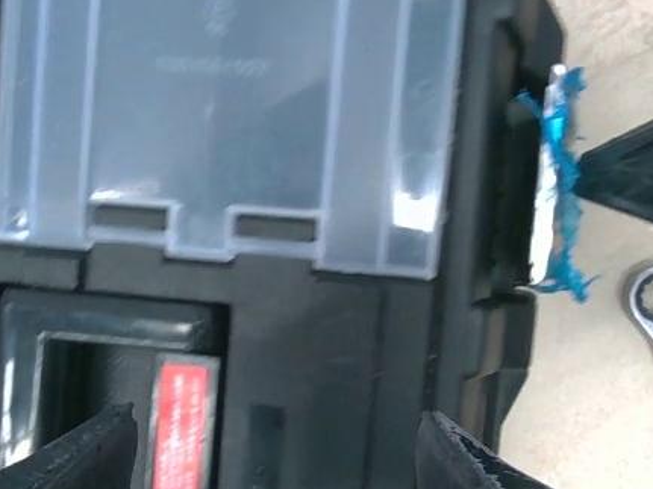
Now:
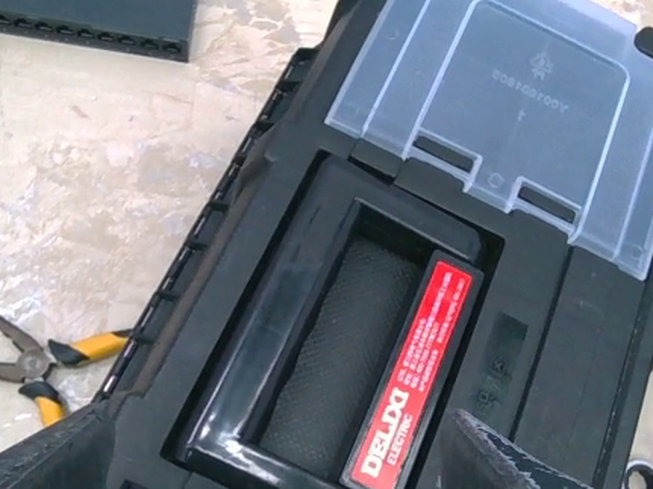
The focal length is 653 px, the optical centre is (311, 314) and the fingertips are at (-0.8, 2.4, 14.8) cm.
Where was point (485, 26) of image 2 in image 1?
out of view
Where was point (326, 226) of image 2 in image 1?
[22, 388]
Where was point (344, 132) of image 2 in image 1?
[11, 245]
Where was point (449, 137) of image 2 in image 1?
[130, 189]
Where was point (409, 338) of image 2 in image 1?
[157, 468]
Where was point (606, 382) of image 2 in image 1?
[397, 454]
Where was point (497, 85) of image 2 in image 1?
[167, 79]
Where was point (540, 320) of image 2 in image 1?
[296, 395]
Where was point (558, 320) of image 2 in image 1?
[316, 391]
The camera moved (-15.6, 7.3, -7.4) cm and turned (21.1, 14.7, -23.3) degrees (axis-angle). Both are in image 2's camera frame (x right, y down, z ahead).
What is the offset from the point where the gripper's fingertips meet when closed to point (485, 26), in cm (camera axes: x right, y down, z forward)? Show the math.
In image 1: out of view, so can't triangulate
Depth by eye ≈ 27.6 cm
Right of the camera = (x - centre x) * depth / focal length = (485 - 311) * 27.6 / 653 = 7.4 cm
Down from the camera = (y - centre y) * depth / focal length = (26 - 314) * 27.6 / 653 = -12.2 cm
Offset = (right, down, depth) - fingertips = (7.4, -12.2, 27.6) - (-0.8, 2.4, 14.8) = (8.2, -14.6, 12.8) cm
Between the fingers? no
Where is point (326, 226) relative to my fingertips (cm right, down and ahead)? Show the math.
In image 1: (22, 388)
Lens distortion: small
Corrected for the turn = (22, 388) rotated by (-21.1, -14.7, 23.3) degrees = (-310, 483)
Disparity in x = -310 - 326 = -636 px
Pixels from centre = -310 - 311 = -621 px
Depth = (focal length * move right - pixels from centre * move ahead) / disparity = (653 * (-15.6) - (-621) * (-7.4)) / (-636) = (-10186.8 - 4595.4) / (-636) = -14782.2 / (-636) = 23.2 cm
Right of the camera = (x - centre x) * depth / focal length = (326 - 311) * 23.2 / 653 = 0.5 cm
Down from the camera = (y - centre y) * depth / focal length = (226 - 314) * 23.2 / 653 = -3.1 cm
Offset = (right, down, depth) - fingertips = (0.5, -3.1, 23.2) - (-0.8, 2.4, 14.8) = (1.3, -5.5, 8.4) cm
Between the fingers? no
